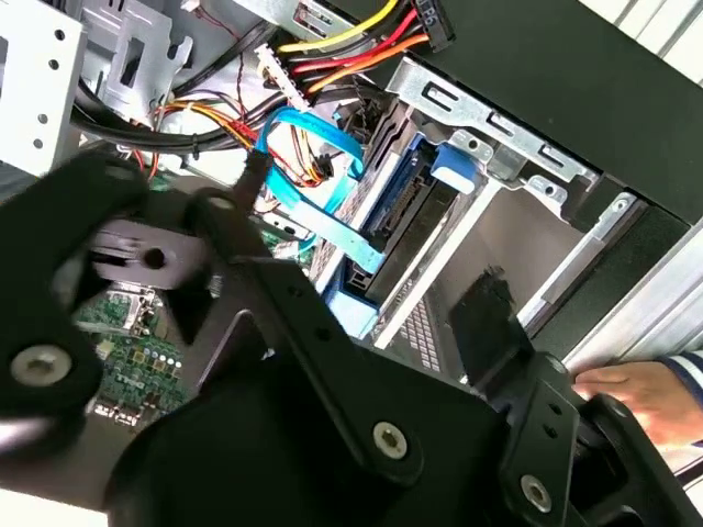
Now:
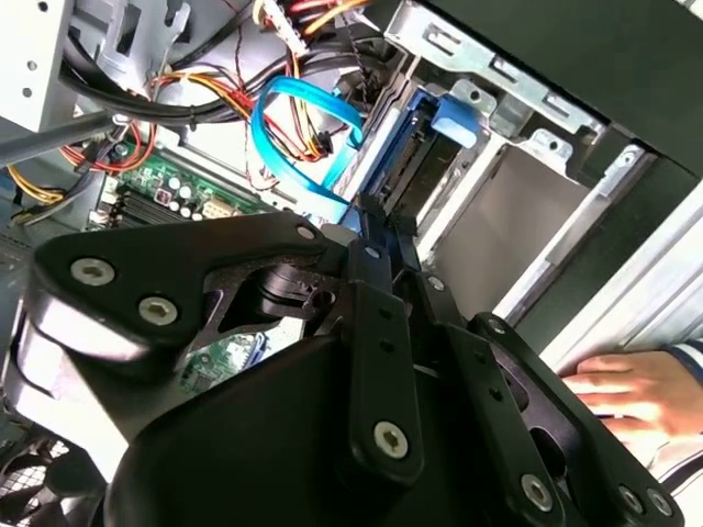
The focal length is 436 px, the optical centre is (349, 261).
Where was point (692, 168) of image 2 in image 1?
[681, 216]
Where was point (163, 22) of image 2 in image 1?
[166, 55]
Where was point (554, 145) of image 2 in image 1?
[549, 190]
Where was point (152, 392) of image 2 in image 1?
on the gripper
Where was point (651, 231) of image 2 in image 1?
[643, 273]
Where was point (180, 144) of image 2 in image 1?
[182, 166]
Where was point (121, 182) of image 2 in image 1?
hidden
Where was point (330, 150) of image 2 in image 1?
[330, 174]
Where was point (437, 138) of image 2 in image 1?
[436, 183]
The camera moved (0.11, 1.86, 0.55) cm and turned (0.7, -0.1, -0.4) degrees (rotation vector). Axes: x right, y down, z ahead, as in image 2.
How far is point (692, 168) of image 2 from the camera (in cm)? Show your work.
Match in image 1: (681, 216)
Lens distortion: small
Without the rotation = (681, 216) rotated by (-0.7, 0.1, 0.4) degrees = (682, 224)
Disparity in y = 224 - 168 = 56 px
Pixels from centre = 224 - 261 = -37 px
Depth = (focal length * move down - pixels from centre * move ahead) / disparity = (436 * 1.86 - (-37) * 0.55) / 56 = (810.96 - (-20.35)) / 56 = 831.31 / 56 = 14.8 cm
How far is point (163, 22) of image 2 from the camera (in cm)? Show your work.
Match in image 1: (166, 55)
Lens distortion: small
Without the rotation = (166, 55) rotated by (-0.7, 0.1, 0.4) degrees = (169, 60)
Disparity in y = 60 - 22 = 38 px
Pixels from centre = 60 - 261 = -201 px
Depth = (focal length * move down - pixels from centre * move ahead) / disparity = (436 * 1.86 - (-201) * 0.55) / 38 = (810.96 - (-110.55)) / 38 = 921.51 / 38 = 24.3 cm
